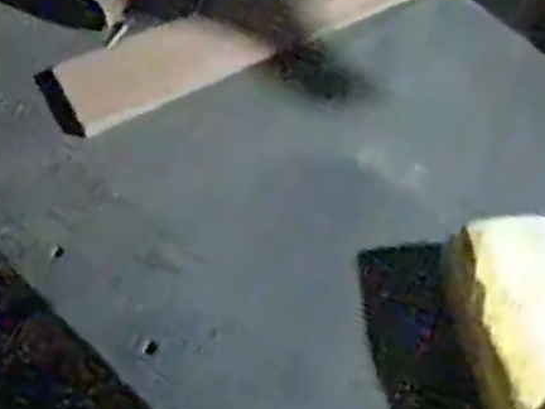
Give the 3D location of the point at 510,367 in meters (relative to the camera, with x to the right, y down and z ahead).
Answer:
(0.095, 0.065, 0.376)

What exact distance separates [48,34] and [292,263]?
0.615 ft

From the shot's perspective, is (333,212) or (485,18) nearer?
(333,212)

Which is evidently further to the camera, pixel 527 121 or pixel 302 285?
pixel 527 121

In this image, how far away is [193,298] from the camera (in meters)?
0.44

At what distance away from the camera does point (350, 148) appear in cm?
48.4

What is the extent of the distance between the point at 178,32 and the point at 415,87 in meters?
0.14

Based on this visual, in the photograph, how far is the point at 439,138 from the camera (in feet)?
1.59

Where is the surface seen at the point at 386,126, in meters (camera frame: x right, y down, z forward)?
(0.061, -0.042, 0.490)

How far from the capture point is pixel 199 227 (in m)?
0.46

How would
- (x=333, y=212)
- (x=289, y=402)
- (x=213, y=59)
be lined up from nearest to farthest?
(x=289, y=402), (x=333, y=212), (x=213, y=59)

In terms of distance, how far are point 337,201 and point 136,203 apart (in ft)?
0.33

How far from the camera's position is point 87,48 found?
50.6cm

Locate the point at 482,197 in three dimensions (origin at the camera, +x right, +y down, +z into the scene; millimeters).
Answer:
(107, -4, 469)

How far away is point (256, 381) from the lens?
1.356 ft

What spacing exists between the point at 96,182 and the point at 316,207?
11.3 centimetres

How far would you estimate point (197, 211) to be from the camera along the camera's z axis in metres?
0.46

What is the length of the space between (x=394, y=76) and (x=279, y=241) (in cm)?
12.0

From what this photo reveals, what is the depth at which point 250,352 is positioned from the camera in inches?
16.63

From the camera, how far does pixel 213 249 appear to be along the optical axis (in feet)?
1.48

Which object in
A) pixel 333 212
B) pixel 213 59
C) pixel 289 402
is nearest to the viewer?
pixel 289 402

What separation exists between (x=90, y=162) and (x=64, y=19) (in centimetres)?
8.9
